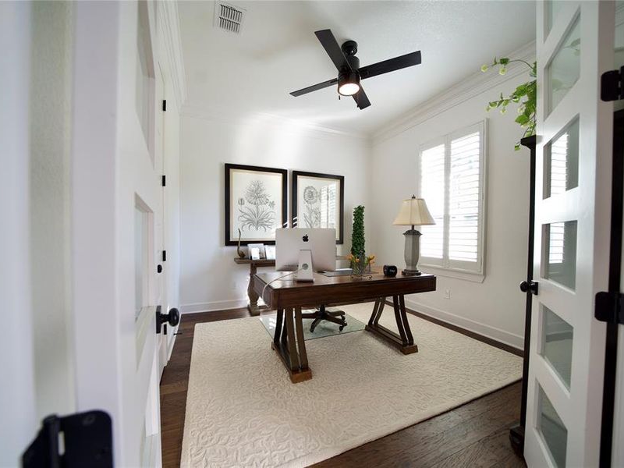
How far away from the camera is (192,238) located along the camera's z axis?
3.32 m

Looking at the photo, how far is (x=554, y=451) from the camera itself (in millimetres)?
1028

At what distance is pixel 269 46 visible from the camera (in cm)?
228

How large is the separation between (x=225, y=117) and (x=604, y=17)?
3.58 m

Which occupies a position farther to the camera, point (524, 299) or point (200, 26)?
point (524, 299)

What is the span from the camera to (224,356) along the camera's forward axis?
2.17 metres

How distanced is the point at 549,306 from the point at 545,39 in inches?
47.7

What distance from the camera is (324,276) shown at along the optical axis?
7.30 feet

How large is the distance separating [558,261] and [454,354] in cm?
161

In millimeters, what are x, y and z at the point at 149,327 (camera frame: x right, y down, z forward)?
(-427, 243, 621)

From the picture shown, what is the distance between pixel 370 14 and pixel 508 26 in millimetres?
1242

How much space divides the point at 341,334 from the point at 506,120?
9.35 ft

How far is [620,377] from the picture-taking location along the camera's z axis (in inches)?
30.4

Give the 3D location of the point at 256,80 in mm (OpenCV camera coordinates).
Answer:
(-652, -1759, 2773)

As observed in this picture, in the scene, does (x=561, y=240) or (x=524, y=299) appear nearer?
(x=561, y=240)

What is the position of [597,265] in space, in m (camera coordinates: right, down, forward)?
(0.87, 0.10, 0.78)

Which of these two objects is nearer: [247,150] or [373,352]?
[373,352]

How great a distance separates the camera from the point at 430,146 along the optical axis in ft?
11.1

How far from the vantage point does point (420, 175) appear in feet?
11.6

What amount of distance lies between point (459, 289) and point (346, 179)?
2420 millimetres

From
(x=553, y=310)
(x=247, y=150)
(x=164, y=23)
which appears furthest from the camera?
(x=247, y=150)

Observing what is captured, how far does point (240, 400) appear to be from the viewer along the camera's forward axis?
1611mm

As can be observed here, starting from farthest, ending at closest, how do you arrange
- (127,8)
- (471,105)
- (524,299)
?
(471,105), (524,299), (127,8)
